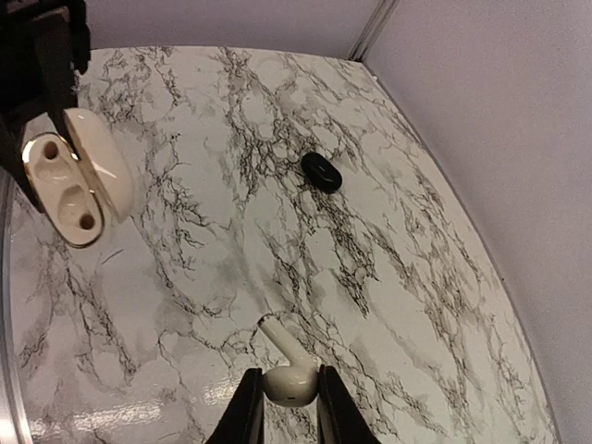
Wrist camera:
1. how much farther is the surface at (164,91) compared to the surface at (51,79)
Report lengths in cm.
33.6 cm farther.
2. how much farther is the surface at (219,43) compared to the surface at (64,357)
Report lengths in cm.
38.3 cm farther.
3. how much farther is the surface at (441,330) compared to the surface at (74,193)
Report lengths in cm.
27.7 cm farther.
4. how much farther is the surface at (287,278) compared to the white earbud @ (284,375)
Report lengths in cm.
26.5 cm farther.
5. Determine the distance from the white earbud @ (284,375) to the surface at (64,357). Report lengths in cm.
It's about 26.2 cm.
6. Next, the distance between the surface at (51,79) and the surface at (219,43). Report lengths in cm.
It comes to 59.6 cm.
